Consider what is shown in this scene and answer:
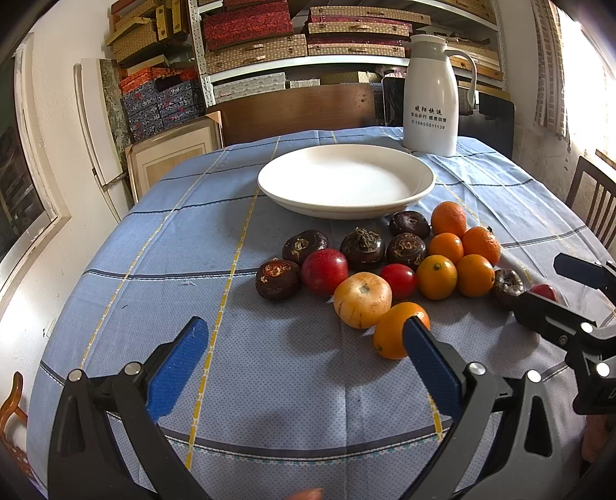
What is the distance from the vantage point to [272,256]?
24.7cm

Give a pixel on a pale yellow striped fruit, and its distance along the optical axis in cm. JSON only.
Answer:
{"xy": [362, 300], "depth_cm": 15.3}

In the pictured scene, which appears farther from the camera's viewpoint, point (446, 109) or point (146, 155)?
point (146, 155)

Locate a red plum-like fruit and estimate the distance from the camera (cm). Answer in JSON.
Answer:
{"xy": [324, 271], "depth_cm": 17.9}

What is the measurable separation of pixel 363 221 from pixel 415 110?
14.16 inches

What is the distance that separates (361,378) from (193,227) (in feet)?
0.956

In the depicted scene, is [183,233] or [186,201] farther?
[186,201]

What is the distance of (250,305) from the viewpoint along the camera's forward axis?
19.8 cm

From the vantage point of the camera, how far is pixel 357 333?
16.7cm

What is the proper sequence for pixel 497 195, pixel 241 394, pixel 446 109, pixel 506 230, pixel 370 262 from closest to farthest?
pixel 241 394 → pixel 370 262 → pixel 506 230 → pixel 497 195 → pixel 446 109

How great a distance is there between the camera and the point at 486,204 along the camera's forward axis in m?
0.283

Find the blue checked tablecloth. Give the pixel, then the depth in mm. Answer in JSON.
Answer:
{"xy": [162, 239], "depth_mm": 301}

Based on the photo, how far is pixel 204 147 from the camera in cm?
109.2

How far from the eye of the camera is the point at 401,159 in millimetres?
362

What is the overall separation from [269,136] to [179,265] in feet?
3.584

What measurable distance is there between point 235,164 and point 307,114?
0.789m

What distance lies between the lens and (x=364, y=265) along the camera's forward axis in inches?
8.14

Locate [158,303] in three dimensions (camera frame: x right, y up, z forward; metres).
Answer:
(-0.152, -0.052, 0.208)

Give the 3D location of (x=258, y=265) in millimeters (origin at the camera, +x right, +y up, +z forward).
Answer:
(-47, -12, 238)

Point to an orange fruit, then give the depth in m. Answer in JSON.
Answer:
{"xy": [393, 331], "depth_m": 0.133}

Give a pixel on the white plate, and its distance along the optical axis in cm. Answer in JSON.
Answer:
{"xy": [347, 181], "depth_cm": 35.0}

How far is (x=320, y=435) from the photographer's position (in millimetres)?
111
